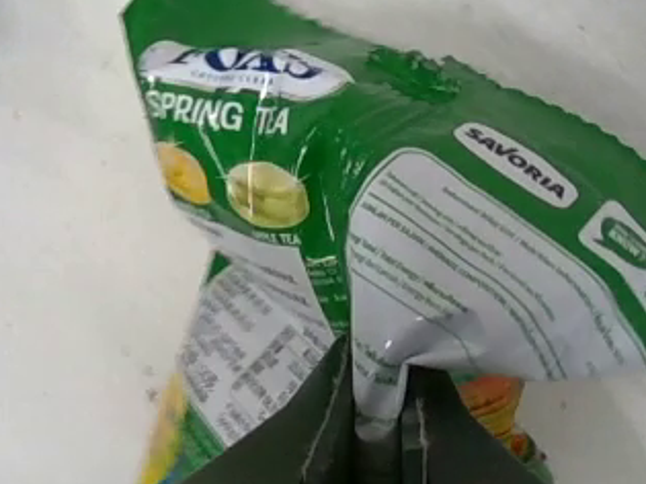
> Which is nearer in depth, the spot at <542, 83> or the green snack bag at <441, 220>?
the green snack bag at <441, 220>
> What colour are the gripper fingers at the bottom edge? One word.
Black
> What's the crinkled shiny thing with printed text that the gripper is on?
It's a plastic food packet, crumpled where it's being gripped.
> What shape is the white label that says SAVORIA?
An elongated rounded oval
